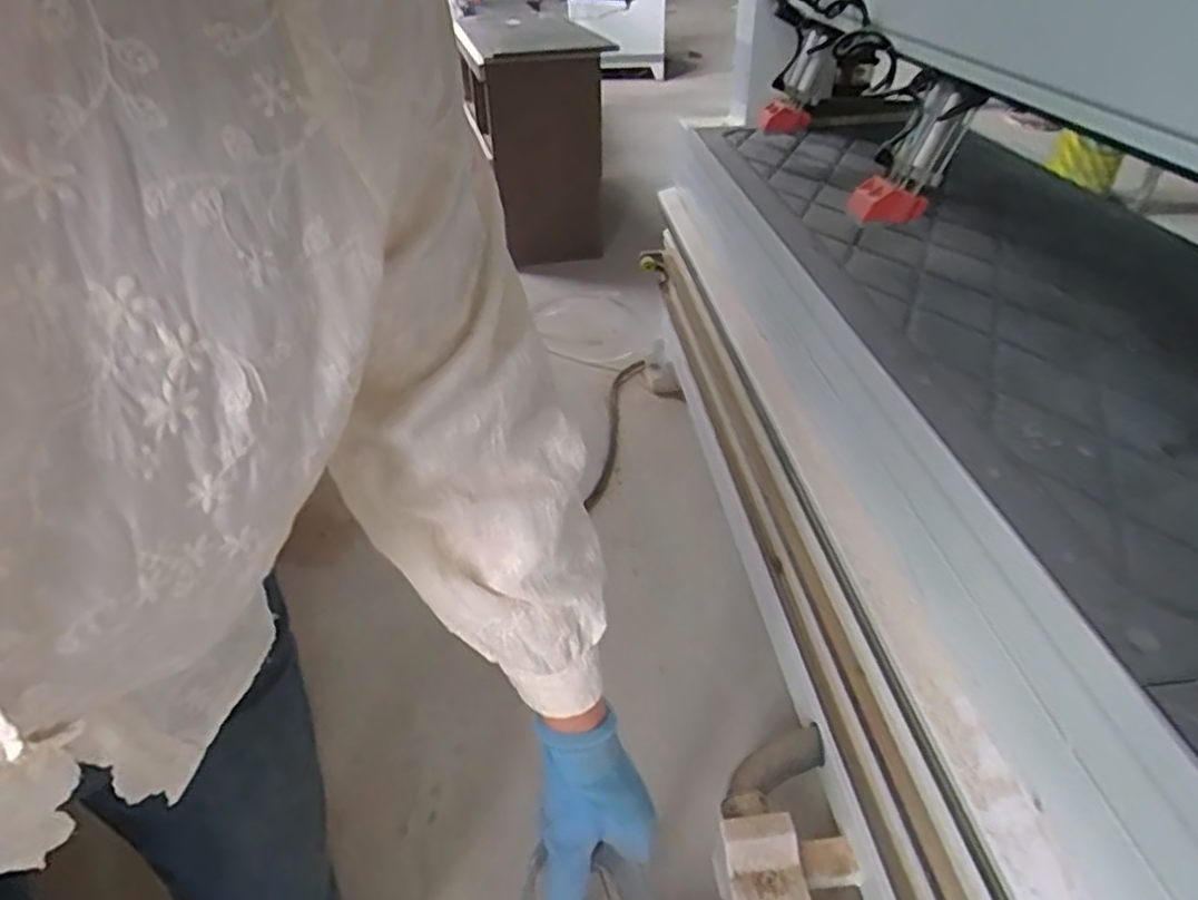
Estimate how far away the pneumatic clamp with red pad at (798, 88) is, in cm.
134.1
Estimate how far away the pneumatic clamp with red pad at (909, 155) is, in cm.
97.4
